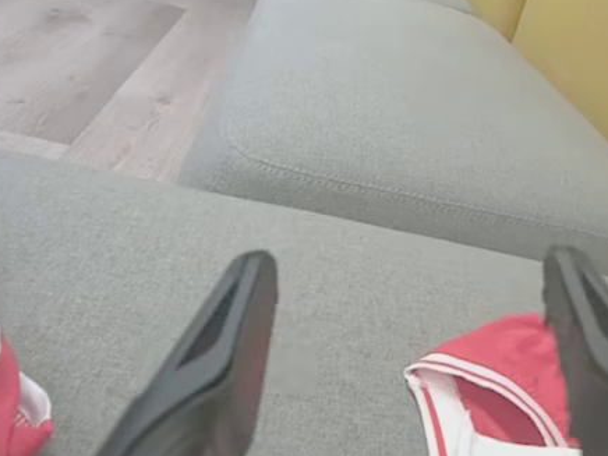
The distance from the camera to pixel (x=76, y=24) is 1.946 m.
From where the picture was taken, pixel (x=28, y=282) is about 0.355 m away.
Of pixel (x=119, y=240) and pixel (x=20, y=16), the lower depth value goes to pixel (x=119, y=240).
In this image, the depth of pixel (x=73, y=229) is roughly 0.408 m.
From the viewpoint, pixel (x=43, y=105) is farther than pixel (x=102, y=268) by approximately 1.066 m.
